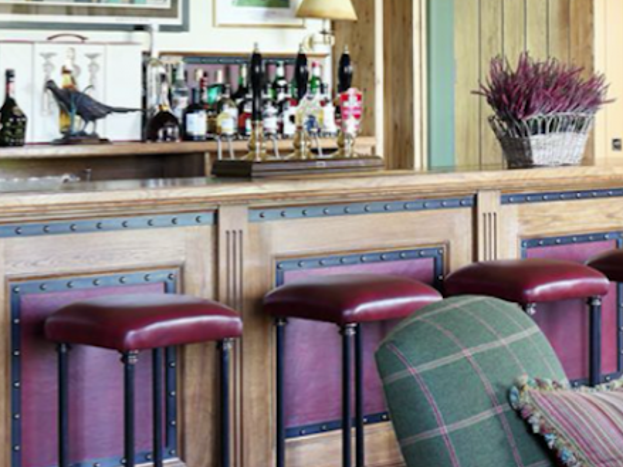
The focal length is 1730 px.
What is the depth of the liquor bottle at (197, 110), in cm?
682.8
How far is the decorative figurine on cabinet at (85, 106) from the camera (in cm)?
649.6
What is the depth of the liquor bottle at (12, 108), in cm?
615.2
